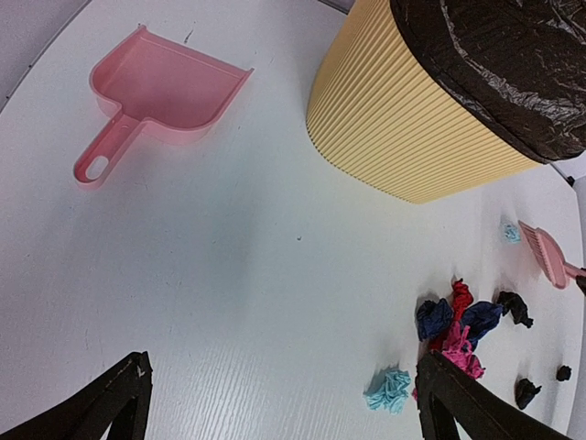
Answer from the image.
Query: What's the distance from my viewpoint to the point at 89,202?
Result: About 23 centimetres
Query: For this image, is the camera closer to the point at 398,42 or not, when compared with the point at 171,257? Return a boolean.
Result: True
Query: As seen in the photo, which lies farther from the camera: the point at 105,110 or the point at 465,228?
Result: The point at 465,228
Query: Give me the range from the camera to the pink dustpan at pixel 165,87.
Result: About 28 centimetres
